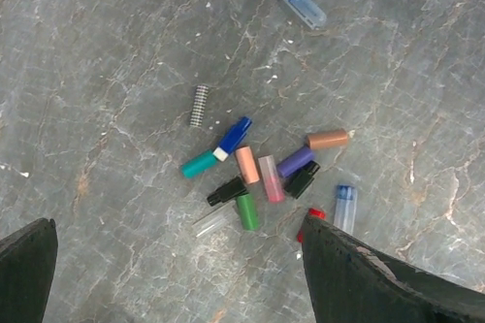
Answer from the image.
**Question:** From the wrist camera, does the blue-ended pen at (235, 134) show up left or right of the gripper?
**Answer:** Right.

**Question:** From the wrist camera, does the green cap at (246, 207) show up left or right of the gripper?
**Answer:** Right.

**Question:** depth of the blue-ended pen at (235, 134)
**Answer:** 34.8 centimeters.

